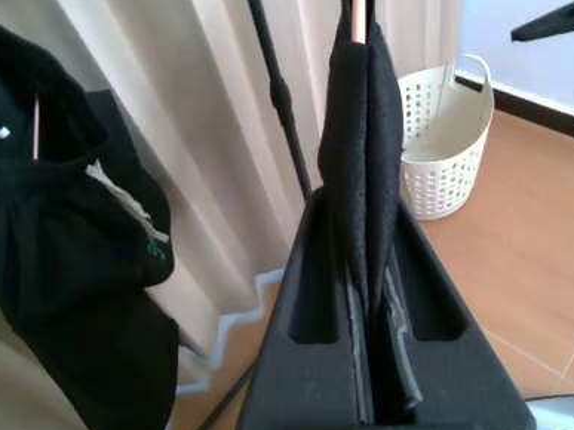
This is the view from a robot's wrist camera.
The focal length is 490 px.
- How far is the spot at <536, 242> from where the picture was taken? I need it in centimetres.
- 143.8 centimetres
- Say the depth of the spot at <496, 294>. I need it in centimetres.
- 136.3 centimetres
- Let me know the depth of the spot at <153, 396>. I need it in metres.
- 0.620 metres
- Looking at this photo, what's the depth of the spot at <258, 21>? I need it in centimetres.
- 73.1 centimetres
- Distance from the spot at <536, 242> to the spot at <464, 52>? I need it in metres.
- 0.760 metres
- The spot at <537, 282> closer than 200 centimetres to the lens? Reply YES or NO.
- YES
